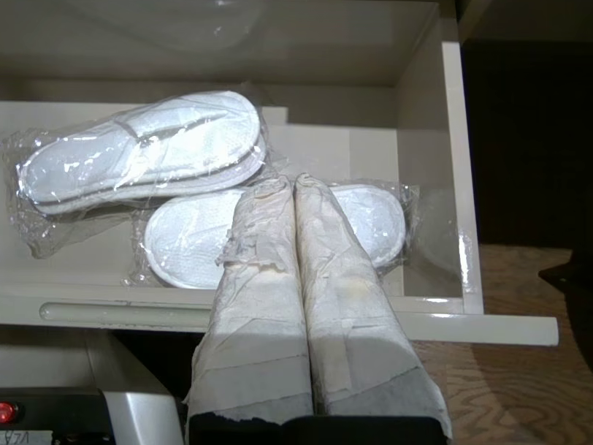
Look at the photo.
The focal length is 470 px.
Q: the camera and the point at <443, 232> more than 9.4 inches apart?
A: Yep
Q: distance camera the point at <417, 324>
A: Roughly 32.6 centimeters
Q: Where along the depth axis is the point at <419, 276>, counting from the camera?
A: Roughly 44.1 centimeters
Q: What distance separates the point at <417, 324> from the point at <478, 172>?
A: Roughly 69.4 centimeters
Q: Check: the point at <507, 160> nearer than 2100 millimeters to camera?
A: Yep
